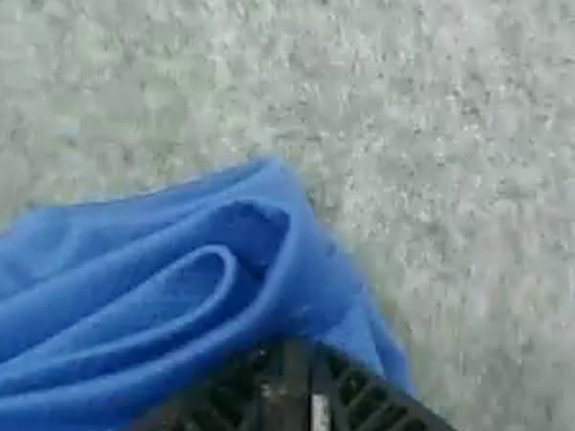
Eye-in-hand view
- closest between pixel (114, 226) and pixel (462, 129): Pixel (114, 226)
- pixel (554, 246) camera distance: 16.3 centimetres
- estimated depth of pixel (190, 217): 13.2 centimetres
